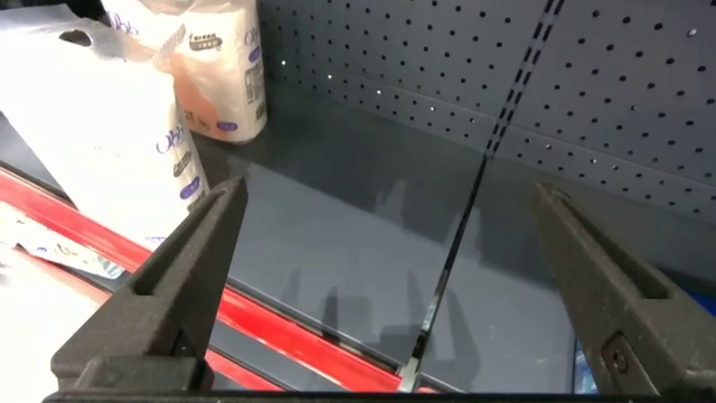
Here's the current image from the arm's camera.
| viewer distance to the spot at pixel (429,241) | 38.6 cm |
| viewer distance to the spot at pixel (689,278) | 37.7 cm |
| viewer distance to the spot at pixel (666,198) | 42.2 cm |
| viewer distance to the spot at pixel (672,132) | 37.4 cm |
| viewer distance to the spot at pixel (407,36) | 42.0 cm |
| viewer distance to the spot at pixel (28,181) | 42.2 cm |
